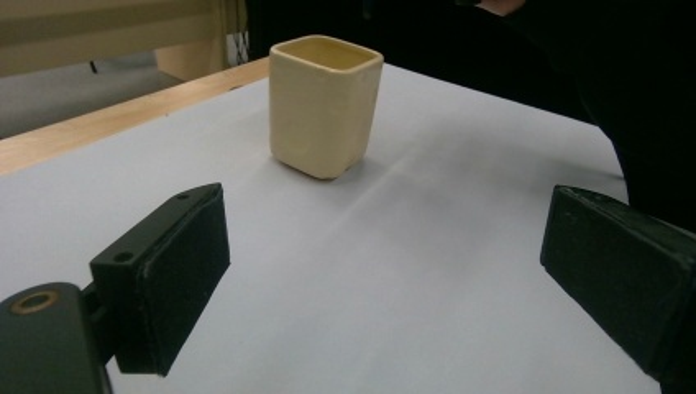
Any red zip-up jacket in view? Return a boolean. False
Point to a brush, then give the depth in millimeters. This photo doesn't show any brush.
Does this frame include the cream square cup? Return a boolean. True
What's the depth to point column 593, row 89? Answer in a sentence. Point column 593, row 89 is at a depth of 319mm.
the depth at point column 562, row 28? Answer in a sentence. Point column 562, row 28 has a depth from the camera of 305mm.
